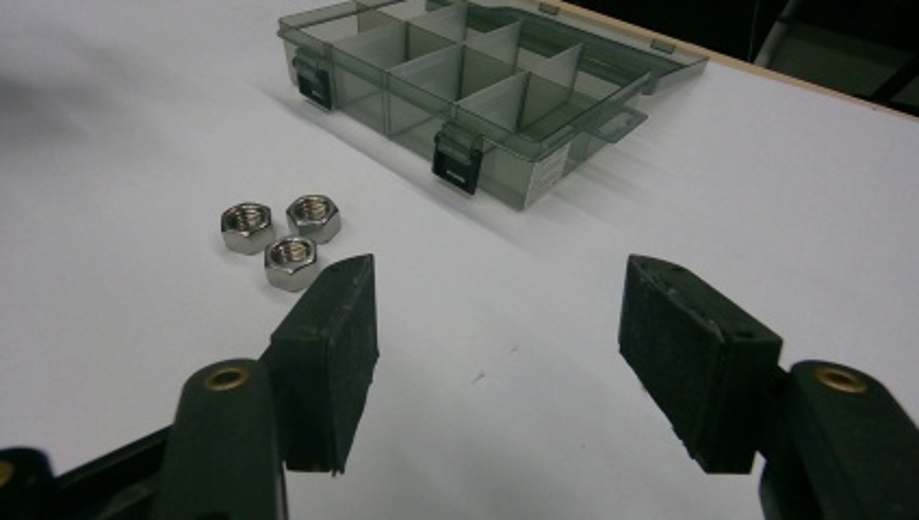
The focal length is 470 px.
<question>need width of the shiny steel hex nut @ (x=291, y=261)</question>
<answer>~21 millimeters</answer>
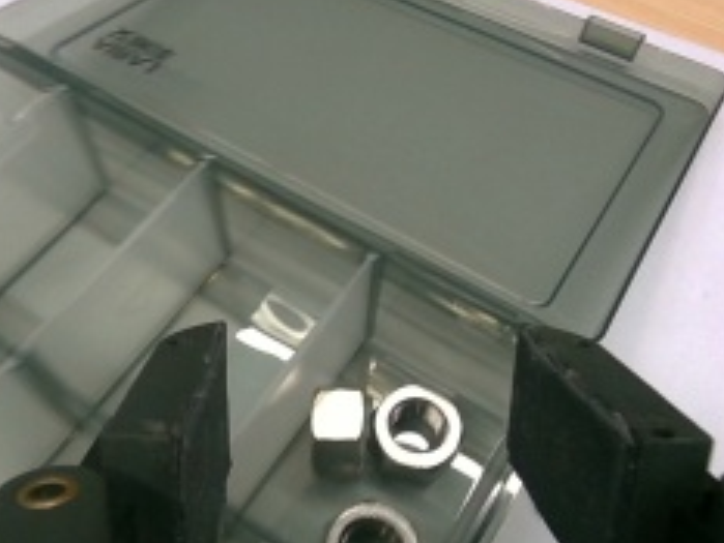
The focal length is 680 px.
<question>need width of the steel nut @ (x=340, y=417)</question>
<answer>~11 millimeters</answer>
